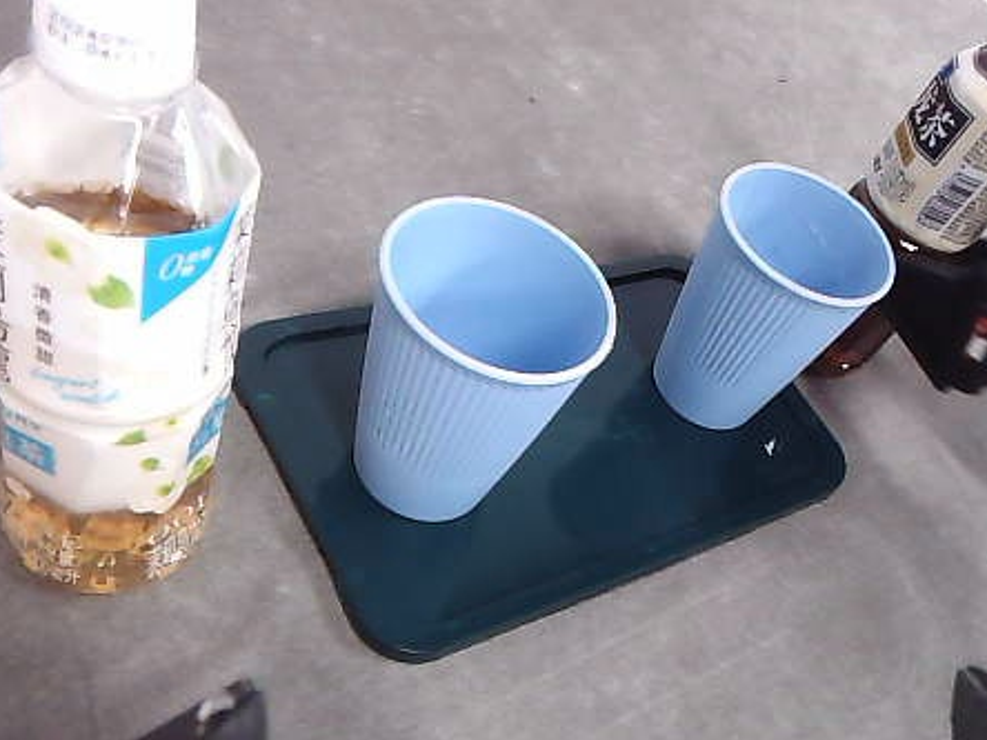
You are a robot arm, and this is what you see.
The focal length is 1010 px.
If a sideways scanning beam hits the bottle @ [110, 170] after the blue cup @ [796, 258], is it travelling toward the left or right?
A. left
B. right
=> A.
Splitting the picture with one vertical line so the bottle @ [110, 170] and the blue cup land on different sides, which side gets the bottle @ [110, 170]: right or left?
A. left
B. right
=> A.
